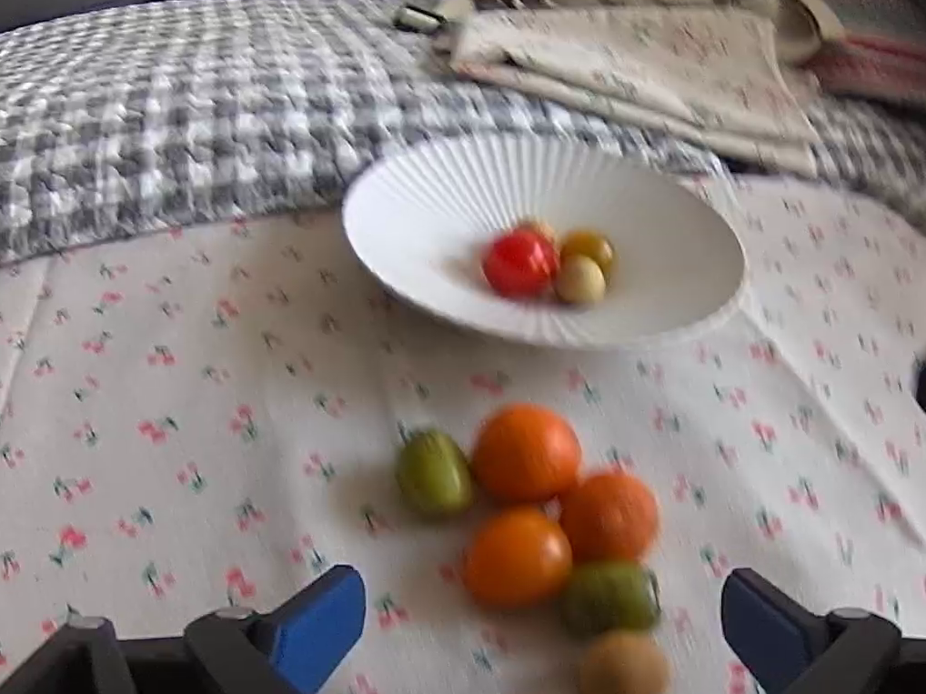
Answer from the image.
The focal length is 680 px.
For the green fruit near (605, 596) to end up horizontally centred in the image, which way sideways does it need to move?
left

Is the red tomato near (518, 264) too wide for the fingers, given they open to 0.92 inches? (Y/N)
Y

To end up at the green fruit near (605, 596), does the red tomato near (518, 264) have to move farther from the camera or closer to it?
closer

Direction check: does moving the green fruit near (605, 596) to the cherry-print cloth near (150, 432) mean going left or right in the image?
left

